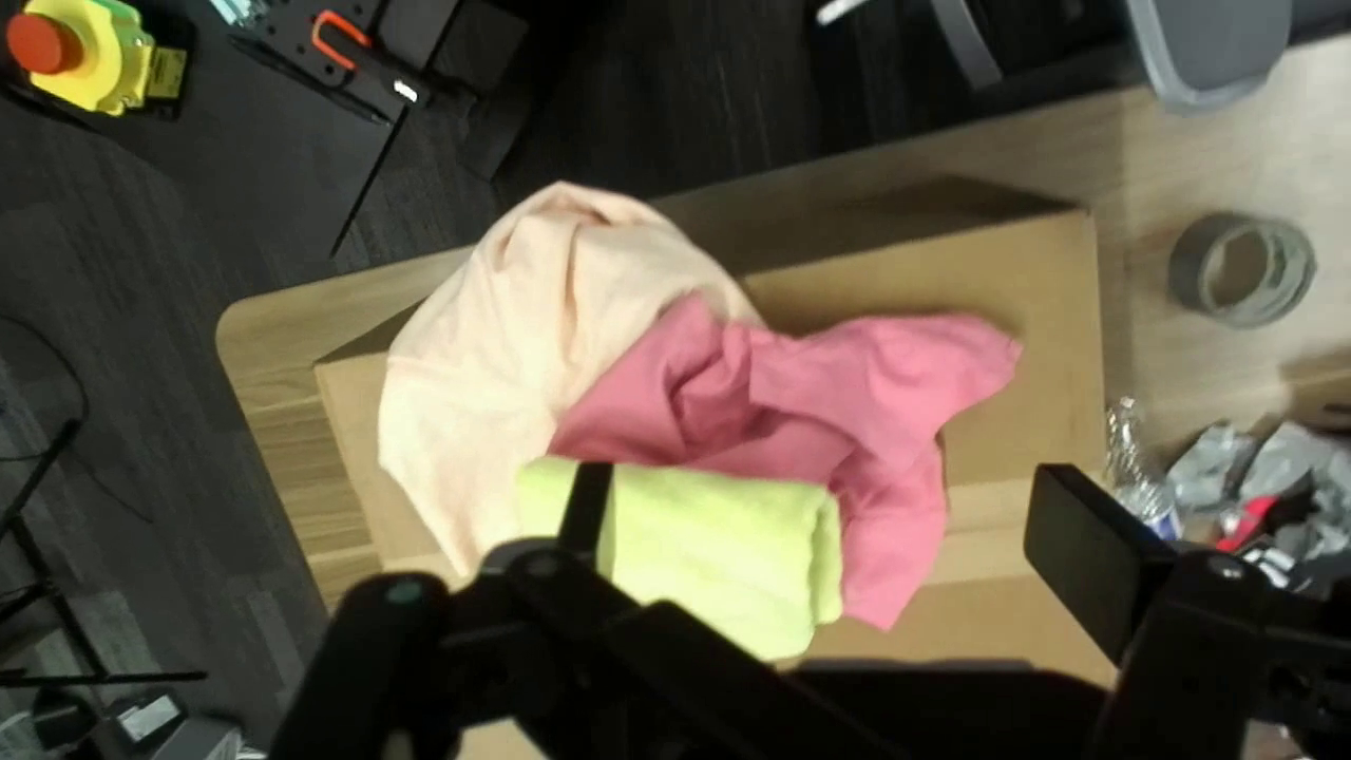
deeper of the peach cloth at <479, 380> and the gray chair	the peach cloth
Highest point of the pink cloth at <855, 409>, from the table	340 millimeters
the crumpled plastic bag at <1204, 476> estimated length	86 millimeters
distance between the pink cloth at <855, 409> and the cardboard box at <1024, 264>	127 millimeters
